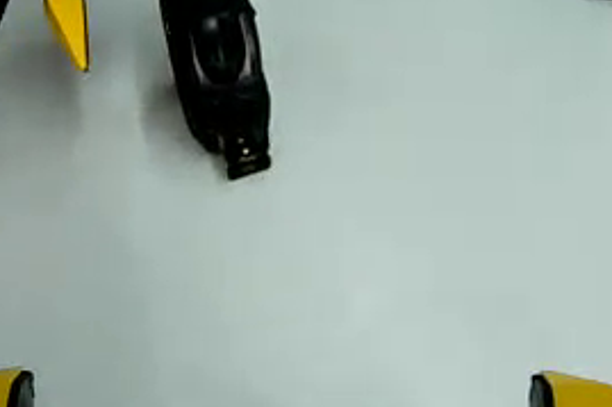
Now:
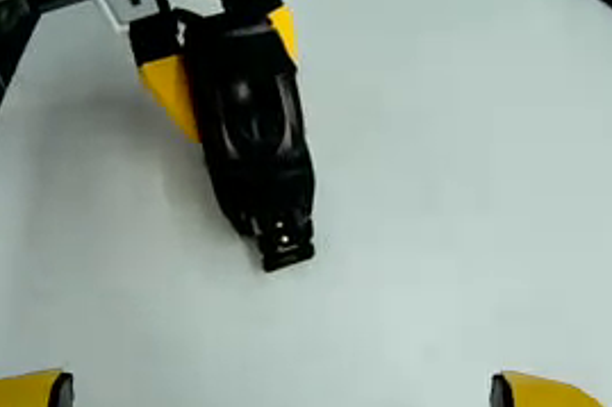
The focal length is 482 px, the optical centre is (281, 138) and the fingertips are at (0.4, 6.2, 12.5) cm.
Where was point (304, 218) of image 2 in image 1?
[261, 134]
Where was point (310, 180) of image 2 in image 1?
[266, 102]
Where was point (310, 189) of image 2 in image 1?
[266, 110]
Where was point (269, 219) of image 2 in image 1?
[232, 136]
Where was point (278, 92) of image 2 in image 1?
[241, 29]
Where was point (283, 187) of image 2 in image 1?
[243, 107]
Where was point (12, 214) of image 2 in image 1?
[2, 159]
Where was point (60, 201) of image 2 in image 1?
[47, 139]
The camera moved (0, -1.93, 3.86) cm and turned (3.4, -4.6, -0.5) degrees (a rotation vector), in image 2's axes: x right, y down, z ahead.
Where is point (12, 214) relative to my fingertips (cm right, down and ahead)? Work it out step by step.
Match in image 1: (2, 159)
Lens distortion: large, but it has little effect on this depth
Corrected for the turn = (2, 159) rotated by (-3.4, 4.6, 0.5) degrees = (50, 184)
Parallax in x = 50 − 12 = 38 px
Pixels from centre = 50 − 281 = -231 px
Depth = (focal length × move right − pixels from centre × move ahead) ÷ parallax = (482 × 0 − (-231) × 3.86) ÷ 38 = (0 − (-891.66)) ÷ 38 = 891.66 ÷ 38 = 23.5 cm
Right of the camera ≈ -14.9 cm
Down from the camera ≈ 4.3 cm
From the fingertips = (right, down, depth) − fingertips = (-14.9, 4.3, 23.5) − (0.4, 6.2, 12.5) = (-15.3, -1.9, 11.0) cm
Would closing now pinch that exact spot? no
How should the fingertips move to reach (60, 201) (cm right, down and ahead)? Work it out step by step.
Match in image 1: (47, 139)
Lens distortion: too large to triangulate
Estimated depth ≈ 25.0 cm
Right of the camera ≈ -12.5 cm
Down from the camera ≈ 3.6 cm
From the fingertips = (right, down, depth) − fingertips = (-12.5, 3.6, 25.0) − (0.4, 6.2, 12.5) = (-12.9, -2.6, 12.5) cm
Would closing now pinch that exact spot? no
